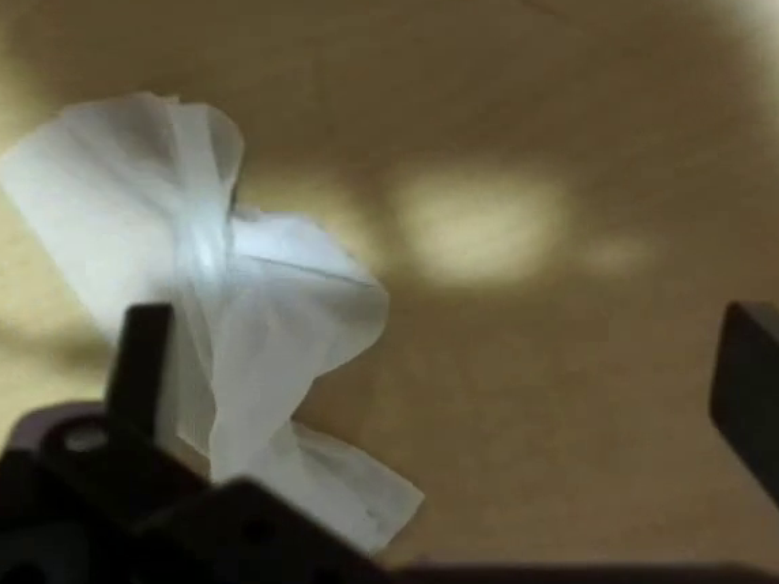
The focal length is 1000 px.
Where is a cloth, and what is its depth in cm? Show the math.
Location: (281, 326)
Edge pixels: (107, 99), (384, 547)
Size in pixels = √((384 − 107)² + (547 − 99)²) = 527 px
Physical size ≈ 16.1 cm
Distance = focal length × physical size ÷ size in pixels = 1000 × 16.1 ÷ 527 = 30.6 cm
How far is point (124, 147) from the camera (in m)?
0.301
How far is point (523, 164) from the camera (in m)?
0.283
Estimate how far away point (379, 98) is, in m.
0.286
